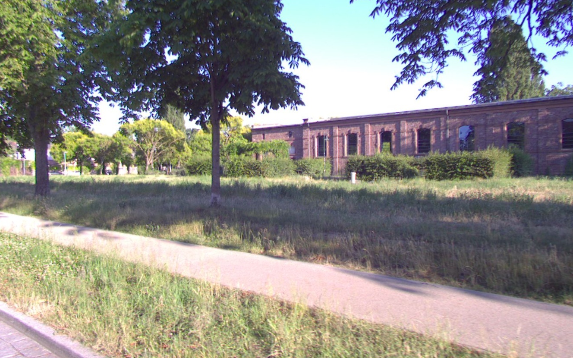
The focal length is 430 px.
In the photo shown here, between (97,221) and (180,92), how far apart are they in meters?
4.50

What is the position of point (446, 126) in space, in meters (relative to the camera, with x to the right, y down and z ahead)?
(16.12, -5.24, 44.69)

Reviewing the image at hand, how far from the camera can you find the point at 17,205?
49.7ft

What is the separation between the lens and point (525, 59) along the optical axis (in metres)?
10.2

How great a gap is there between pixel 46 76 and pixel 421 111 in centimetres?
3868

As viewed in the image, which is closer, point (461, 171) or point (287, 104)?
point (287, 104)

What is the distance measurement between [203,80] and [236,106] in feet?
4.24

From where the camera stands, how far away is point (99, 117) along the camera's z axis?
648 inches

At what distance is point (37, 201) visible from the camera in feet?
45.8

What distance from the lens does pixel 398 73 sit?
864 centimetres

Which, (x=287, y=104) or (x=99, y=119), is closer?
(x=287, y=104)

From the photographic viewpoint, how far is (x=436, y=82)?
9442mm

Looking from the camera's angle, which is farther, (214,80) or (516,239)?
(214,80)

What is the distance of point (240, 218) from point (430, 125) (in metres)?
39.9

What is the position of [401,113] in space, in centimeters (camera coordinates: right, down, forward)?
(1236, -694, 4760)

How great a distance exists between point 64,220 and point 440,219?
9.96m

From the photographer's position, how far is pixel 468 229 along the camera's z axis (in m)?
7.71

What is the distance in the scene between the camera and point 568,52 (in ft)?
33.7

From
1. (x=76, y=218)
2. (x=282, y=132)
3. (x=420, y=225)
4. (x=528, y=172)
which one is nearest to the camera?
(x=420, y=225)

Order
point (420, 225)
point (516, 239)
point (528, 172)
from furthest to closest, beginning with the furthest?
point (528, 172) → point (420, 225) → point (516, 239)

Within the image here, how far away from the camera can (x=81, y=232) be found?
965 cm

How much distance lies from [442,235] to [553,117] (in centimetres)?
3882

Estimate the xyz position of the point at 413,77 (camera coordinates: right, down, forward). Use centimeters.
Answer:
(249, -194, 862)
